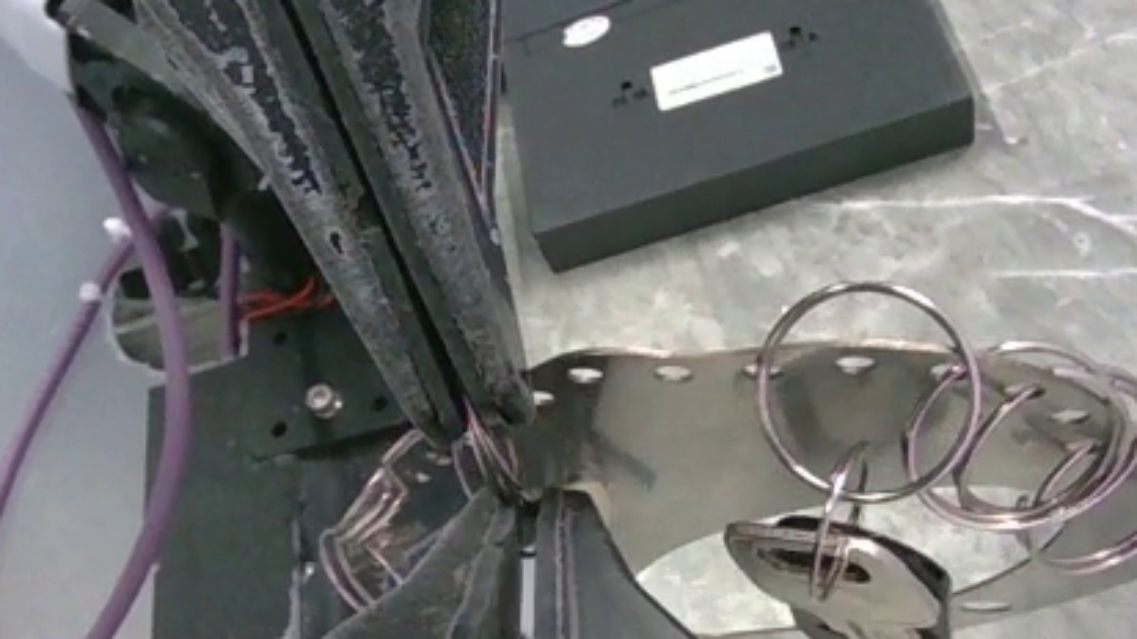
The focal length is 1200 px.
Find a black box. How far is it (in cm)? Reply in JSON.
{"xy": [758, 84], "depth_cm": 43.1}
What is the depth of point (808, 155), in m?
0.414
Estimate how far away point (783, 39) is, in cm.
43.8
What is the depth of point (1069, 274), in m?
0.387
